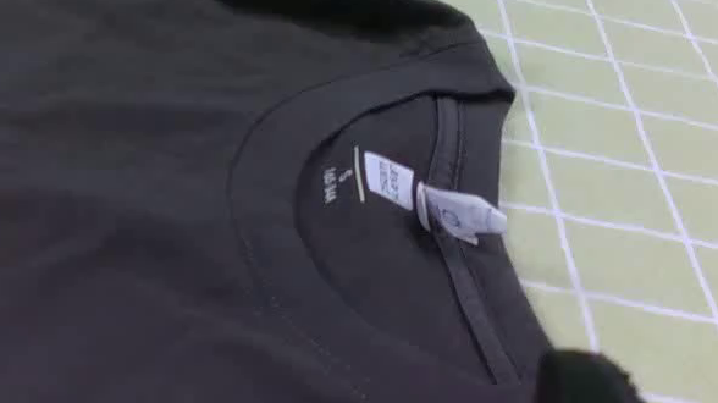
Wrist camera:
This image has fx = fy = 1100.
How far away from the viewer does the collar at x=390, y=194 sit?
0.337m.
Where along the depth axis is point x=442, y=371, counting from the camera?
0.290m.
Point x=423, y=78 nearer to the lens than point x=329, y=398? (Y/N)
N.
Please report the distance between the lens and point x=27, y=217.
0.294m.
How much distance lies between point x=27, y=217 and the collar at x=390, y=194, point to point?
0.108m.
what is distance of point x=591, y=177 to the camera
0.387m.
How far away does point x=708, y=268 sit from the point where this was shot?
0.365m.
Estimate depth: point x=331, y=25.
0.407m.
